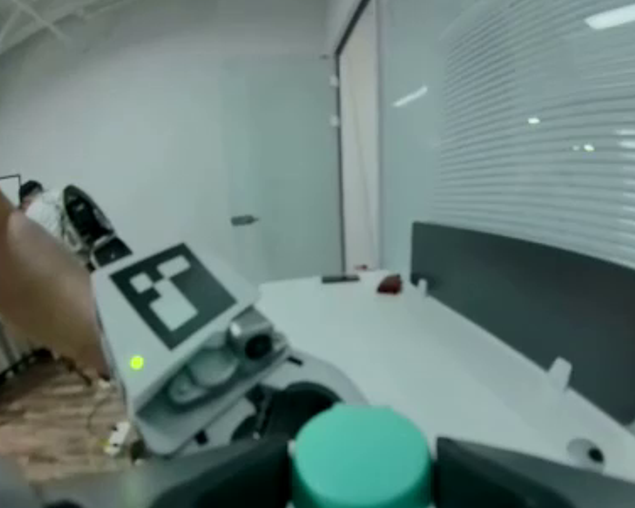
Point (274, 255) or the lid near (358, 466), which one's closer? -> The lid near (358, 466)
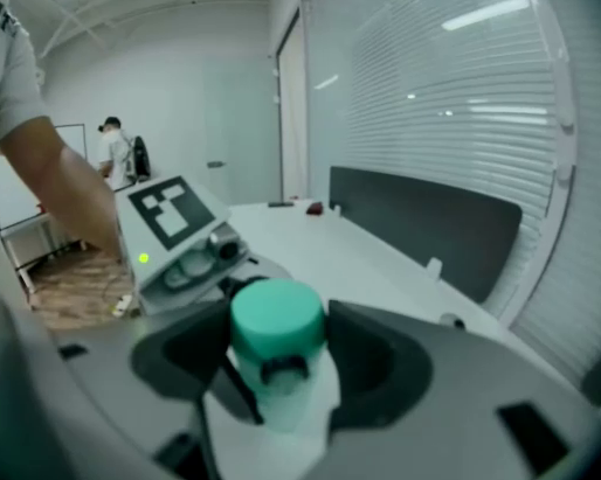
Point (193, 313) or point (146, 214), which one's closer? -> Point (193, 313)
